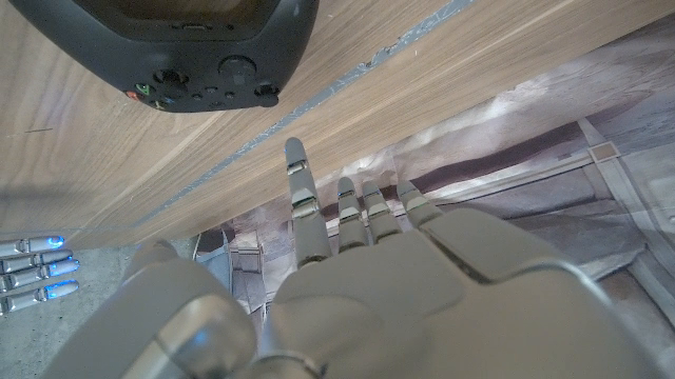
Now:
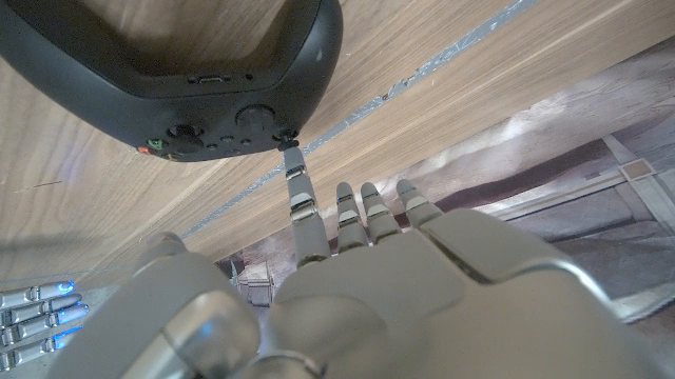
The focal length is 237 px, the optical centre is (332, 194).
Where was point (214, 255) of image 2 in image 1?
[205, 222]
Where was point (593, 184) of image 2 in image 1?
[564, 164]
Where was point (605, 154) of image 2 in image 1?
[578, 136]
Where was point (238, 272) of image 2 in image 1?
[229, 240]
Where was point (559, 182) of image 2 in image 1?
[534, 161]
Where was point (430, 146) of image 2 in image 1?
[417, 122]
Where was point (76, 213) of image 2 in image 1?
[67, 164]
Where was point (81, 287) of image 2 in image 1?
[73, 247]
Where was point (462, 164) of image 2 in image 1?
[446, 141]
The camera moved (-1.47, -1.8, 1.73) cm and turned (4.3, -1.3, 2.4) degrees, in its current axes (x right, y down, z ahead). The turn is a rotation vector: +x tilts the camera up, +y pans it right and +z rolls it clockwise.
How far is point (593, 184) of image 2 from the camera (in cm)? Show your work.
Same point in image 1: (564, 164)
Lens distortion: small
With the camera's turn undone = (564, 164) rotated by (-4.3, 1.3, -2.4) degrees = (572, 172)
Disparity in x = 572 - 593 = -21 px
Pixels from centre = 572 - 332 = 240 px
Depth = (focal length * move right - pixels from centre * move ahead) / disparity = (237 * (-1.47) - 240 * 1.73) / (-21) = (-348.39 - 415.2) / (-21) = -763.59 / (-21) = 36.4 cm
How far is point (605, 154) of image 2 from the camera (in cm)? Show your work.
Same point in image 1: (578, 136)
Lens distortion: small
With the camera's turn undone = (578, 136) rotated by (-4.3, 1.3, -2.4) degrees = (583, 143)
Disparity in x = 583 - 605 = -22 px
Pixels from centre = 583 - 332 = 251 px
Depth = (focal length * move right - pixels from centre * move ahead) / disparity = (237 * (-1.47) - 251 * 1.73) / (-22) = (-348.39 - 434.23) / (-22) = -782.62 / (-22) = 35.6 cm
